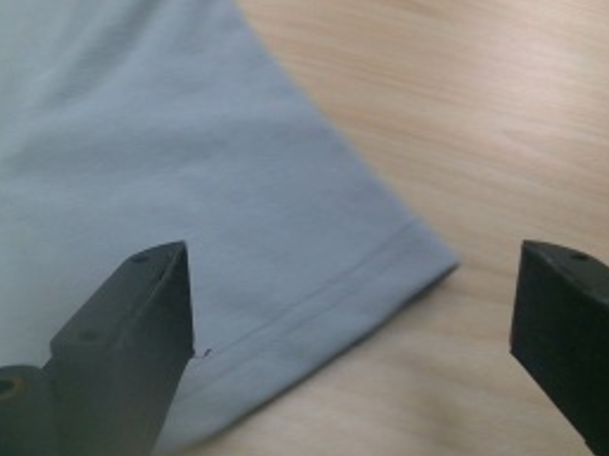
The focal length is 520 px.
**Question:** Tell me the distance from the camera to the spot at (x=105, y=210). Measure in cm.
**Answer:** 15.5 centimeters

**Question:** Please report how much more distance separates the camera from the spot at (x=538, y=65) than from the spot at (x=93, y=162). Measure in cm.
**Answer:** 3.3 centimeters

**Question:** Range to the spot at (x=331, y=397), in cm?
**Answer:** 12.7 centimeters

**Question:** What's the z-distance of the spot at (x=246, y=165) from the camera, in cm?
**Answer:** 16.6 centimeters

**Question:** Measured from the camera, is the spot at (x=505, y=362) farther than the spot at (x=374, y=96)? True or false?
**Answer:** false

